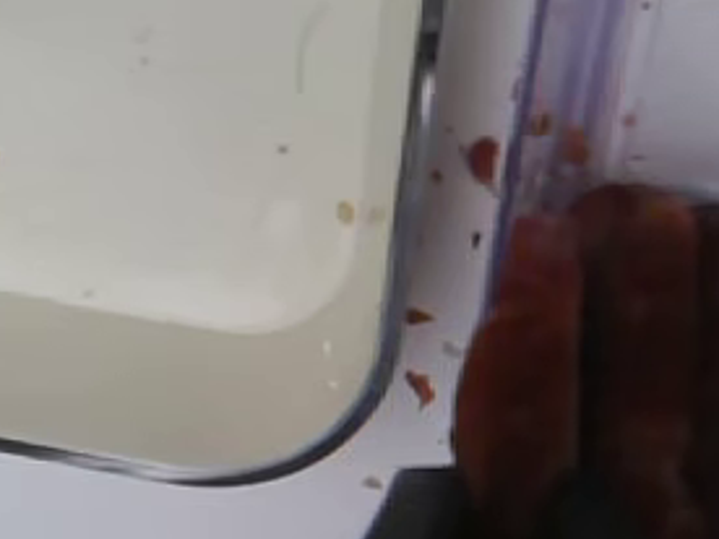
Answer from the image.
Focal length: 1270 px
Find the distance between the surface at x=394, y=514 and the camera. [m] 0.106 m
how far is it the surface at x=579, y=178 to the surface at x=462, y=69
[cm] 2.2 cm
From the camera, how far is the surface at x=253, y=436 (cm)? 18.6 cm
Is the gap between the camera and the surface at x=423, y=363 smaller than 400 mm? yes
